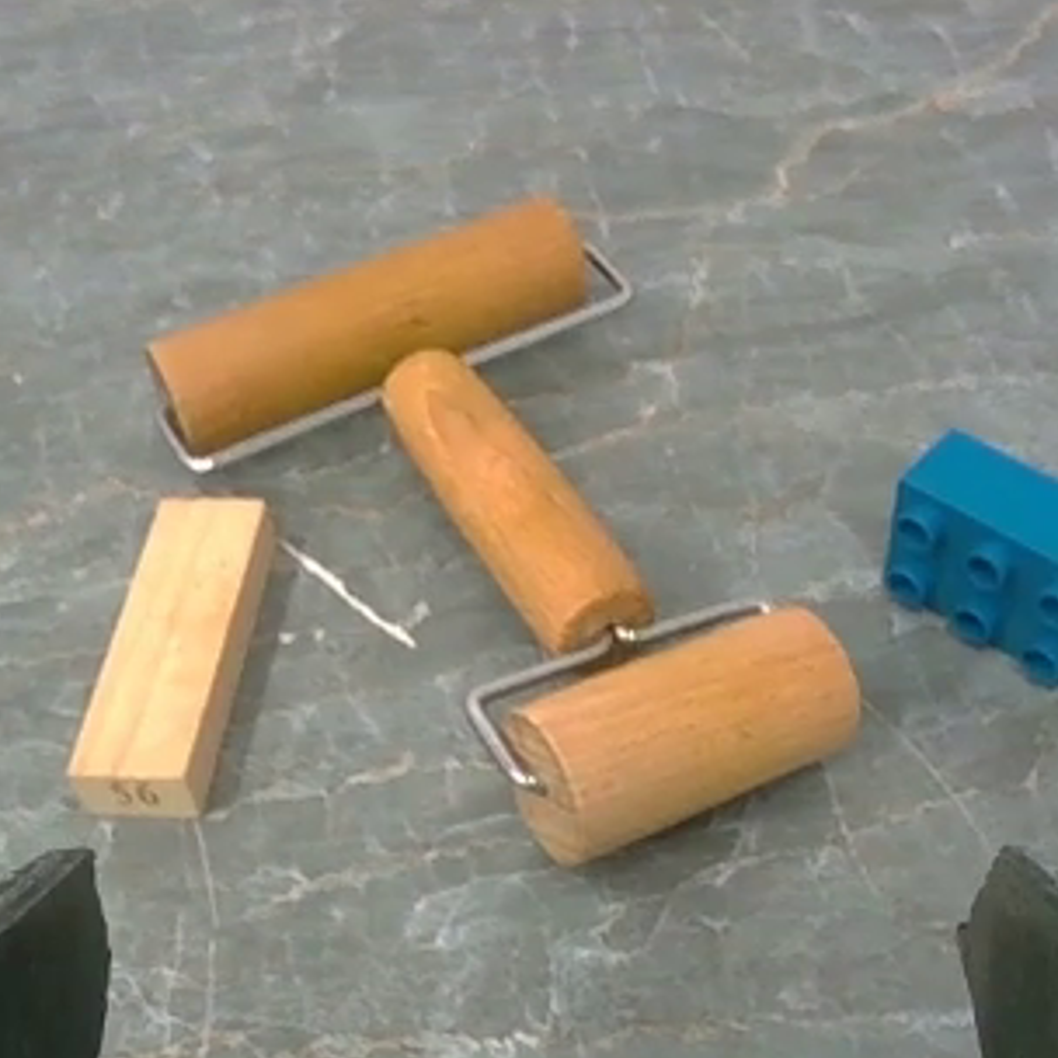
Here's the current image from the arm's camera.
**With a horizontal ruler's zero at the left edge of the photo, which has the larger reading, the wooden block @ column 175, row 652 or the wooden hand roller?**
the wooden hand roller

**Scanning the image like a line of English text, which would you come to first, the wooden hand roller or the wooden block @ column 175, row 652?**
the wooden block

